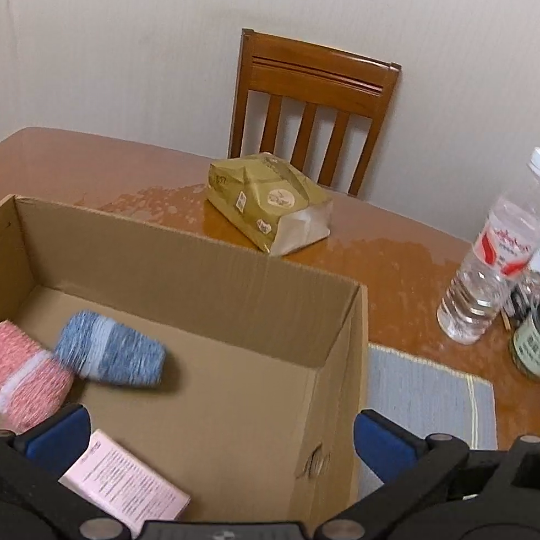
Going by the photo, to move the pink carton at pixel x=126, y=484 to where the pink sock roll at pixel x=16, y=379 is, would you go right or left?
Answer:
Left
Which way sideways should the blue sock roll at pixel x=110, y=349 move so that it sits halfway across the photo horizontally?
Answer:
Right
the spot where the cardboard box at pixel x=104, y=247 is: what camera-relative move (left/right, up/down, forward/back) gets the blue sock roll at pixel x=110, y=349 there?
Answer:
0.5 inches left, 3.0 inches up and 1.1 inches forward
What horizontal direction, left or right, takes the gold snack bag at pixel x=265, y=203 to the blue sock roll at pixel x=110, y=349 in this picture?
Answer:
Left
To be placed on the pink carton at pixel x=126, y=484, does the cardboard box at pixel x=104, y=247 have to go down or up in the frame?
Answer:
Down
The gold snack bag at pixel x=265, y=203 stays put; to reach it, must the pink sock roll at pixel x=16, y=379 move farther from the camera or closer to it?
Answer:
Farther
